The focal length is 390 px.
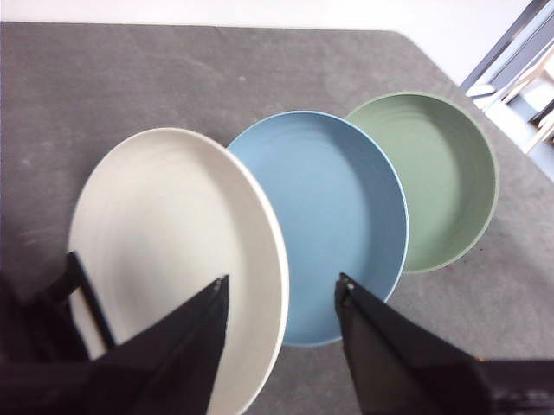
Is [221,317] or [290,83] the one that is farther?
[290,83]

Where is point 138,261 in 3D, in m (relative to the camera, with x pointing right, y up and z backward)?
(-0.112, -0.042, -0.306)

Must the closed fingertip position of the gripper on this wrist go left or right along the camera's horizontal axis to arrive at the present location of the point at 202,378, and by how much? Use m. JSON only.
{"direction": "left", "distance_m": 0.022}

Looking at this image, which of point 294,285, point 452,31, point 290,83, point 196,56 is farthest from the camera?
point 452,31

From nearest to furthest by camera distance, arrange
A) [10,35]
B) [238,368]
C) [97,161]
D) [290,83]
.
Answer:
[238,368]
[97,161]
[10,35]
[290,83]

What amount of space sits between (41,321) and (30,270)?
0.062 meters

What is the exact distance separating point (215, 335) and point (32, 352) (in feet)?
0.797

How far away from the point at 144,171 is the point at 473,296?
17.82 inches

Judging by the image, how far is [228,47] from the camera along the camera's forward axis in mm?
653

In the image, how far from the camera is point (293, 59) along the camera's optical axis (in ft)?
2.313

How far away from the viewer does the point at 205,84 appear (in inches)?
22.64

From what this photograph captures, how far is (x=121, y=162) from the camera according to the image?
294mm

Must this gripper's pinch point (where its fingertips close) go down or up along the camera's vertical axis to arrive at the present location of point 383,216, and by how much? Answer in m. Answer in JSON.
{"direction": "up", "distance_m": 0.023}

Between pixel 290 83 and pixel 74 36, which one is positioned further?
pixel 290 83

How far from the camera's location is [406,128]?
44.2cm

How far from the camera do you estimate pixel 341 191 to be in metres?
0.341

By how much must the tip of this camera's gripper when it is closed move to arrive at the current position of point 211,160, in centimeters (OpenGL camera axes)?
(-4.9, 6.2, -13.9)

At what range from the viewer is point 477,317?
510 millimetres

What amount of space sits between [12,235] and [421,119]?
418 millimetres

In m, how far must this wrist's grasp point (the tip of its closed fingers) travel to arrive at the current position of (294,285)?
0.236

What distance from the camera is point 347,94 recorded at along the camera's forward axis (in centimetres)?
70.3

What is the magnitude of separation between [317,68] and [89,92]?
39.6cm

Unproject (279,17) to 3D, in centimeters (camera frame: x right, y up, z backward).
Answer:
(-0.8, 35.0, -72.4)

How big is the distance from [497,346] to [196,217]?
1.398 ft

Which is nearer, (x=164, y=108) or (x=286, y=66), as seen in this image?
(x=164, y=108)

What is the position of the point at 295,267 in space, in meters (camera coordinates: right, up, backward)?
(0.011, -0.054, -0.357)

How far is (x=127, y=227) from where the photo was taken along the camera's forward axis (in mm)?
311
